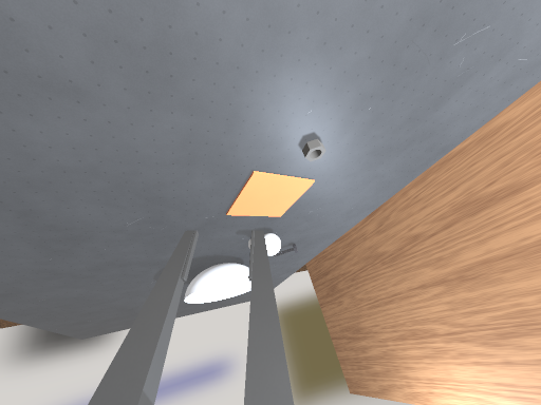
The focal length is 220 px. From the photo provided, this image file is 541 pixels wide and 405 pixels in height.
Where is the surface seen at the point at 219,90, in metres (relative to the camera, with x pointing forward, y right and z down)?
(0.154, -0.035, -0.078)

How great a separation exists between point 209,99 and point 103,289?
0.439 meters

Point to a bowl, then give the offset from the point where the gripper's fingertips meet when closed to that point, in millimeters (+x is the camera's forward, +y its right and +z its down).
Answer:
(219, 277), offset (270, -66, 120)

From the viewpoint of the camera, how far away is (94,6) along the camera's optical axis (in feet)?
0.346

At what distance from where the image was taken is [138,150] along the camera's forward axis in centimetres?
17.9

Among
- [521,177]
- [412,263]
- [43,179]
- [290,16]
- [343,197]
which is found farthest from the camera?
[412,263]

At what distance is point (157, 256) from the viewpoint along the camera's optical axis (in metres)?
0.356

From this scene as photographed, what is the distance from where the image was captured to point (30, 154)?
158 mm

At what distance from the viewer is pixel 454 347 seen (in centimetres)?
57.4

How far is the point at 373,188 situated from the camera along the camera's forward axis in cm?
34.8

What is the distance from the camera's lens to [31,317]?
445 mm

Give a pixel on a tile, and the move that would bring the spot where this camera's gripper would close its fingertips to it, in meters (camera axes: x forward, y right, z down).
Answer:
[268, 194], offset (0.141, 0.026, -0.028)

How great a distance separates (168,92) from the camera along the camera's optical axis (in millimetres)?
147

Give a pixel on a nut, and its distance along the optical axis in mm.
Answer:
[311, 147], 217 mm

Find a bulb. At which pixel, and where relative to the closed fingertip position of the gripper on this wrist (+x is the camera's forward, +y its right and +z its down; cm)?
(271, 244), offset (22.7, 2.9, 5.0)

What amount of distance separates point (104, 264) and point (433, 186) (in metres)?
0.755

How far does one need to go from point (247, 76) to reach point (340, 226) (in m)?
0.372

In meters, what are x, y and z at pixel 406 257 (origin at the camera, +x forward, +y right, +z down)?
(0.685, 0.417, 0.170)

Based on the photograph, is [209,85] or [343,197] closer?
[209,85]

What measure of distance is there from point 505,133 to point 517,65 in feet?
1.243

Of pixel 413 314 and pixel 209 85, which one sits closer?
pixel 209 85
